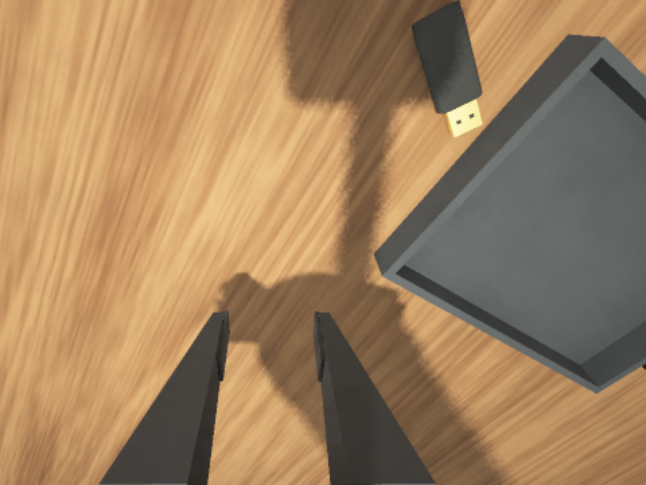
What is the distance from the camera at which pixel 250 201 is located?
178 mm

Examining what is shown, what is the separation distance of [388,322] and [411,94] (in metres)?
0.126

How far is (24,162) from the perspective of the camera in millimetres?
157

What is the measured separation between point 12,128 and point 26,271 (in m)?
0.078

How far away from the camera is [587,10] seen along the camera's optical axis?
152mm

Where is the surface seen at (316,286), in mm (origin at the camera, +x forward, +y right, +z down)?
(208, -4, 24)

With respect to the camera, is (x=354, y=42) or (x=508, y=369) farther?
(x=508, y=369)

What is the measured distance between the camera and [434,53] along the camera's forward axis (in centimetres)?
14.6

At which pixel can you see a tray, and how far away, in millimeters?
[572,221], 198 millimeters

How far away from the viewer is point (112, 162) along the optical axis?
6.35 inches

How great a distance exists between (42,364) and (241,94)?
21.1 cm

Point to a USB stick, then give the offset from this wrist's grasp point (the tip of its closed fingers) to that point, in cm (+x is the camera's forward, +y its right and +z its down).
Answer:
(450, 66), offset (-1.5, 7.0, -10.1)

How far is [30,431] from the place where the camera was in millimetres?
255

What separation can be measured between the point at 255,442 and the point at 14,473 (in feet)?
0.662

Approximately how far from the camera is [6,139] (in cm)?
15.1

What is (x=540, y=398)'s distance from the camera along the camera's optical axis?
27.5cm

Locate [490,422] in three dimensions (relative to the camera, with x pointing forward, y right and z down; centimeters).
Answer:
(28.6, 11.8, 12.9)
